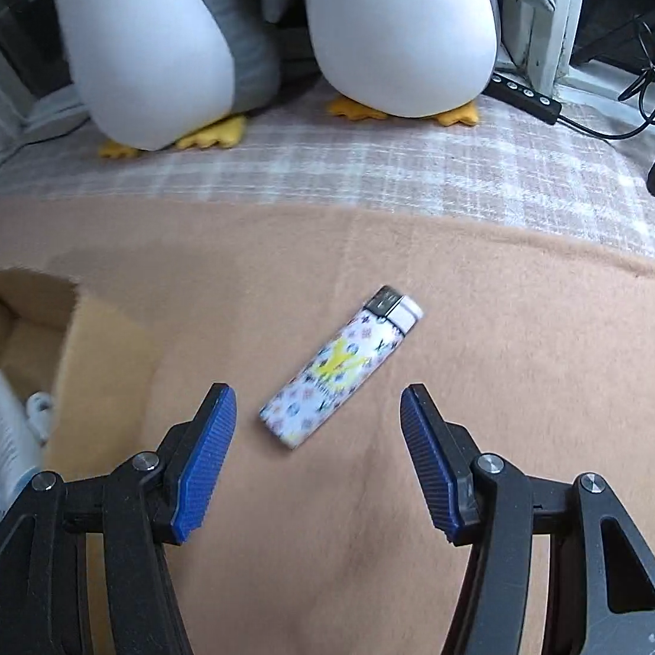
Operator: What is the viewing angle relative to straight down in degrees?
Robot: 23
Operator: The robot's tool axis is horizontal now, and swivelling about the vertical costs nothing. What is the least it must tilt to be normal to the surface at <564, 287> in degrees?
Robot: 90
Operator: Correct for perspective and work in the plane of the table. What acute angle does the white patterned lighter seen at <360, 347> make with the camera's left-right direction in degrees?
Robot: 45
